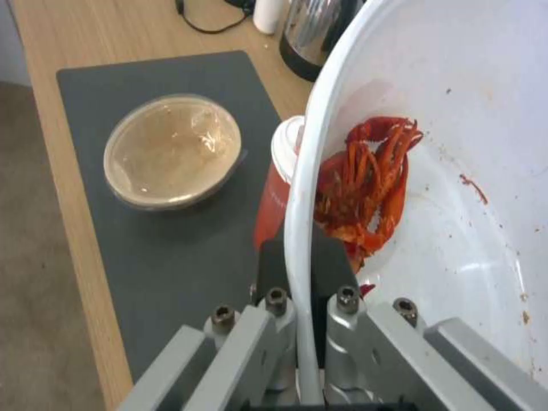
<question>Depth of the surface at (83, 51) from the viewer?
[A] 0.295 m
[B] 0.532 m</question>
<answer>B</answer>
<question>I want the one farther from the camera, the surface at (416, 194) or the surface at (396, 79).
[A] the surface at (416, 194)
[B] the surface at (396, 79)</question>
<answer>A</answer>
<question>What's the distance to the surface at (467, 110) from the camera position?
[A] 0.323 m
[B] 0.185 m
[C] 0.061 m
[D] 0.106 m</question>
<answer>B</answer>
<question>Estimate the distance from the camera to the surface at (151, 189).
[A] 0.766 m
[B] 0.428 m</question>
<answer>B</answer>
